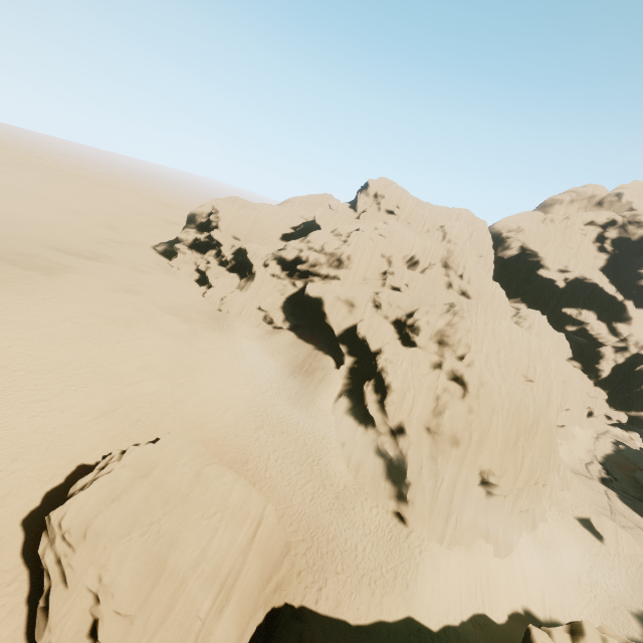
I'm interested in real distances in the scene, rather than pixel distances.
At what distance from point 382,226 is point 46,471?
46309 millimetres

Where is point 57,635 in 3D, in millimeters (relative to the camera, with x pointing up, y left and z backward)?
(-10284, 8639, -10531)

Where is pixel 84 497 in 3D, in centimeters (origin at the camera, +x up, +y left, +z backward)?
(-661, 887, -1205)

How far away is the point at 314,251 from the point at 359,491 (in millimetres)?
35101

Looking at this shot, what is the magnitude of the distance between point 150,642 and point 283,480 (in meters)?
12.5

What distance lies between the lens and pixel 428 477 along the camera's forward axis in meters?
23.2

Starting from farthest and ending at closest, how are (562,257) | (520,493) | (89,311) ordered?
1. (562,257)
2. (89,311)
3. (520,493)

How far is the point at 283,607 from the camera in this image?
52.3 feet

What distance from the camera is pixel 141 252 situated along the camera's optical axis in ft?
220

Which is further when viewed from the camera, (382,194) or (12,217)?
(12,217)

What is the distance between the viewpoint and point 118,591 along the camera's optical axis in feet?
35.4

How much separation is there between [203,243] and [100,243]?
20.8 metres

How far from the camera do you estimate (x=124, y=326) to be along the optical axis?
2897cm

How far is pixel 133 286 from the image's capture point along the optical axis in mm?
40000

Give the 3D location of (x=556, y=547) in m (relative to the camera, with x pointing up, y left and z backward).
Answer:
(-19.24, -20.01, -27.42)

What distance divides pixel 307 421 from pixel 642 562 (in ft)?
110

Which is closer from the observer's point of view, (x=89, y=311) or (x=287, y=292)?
(x=89, y=311)

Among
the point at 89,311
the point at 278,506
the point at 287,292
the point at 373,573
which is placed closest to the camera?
the point at 373,573

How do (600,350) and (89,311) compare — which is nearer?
(89,311)

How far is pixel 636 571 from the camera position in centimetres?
2844

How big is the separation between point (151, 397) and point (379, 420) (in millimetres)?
18081

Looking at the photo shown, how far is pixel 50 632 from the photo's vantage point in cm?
1055

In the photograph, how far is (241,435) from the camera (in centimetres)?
2484
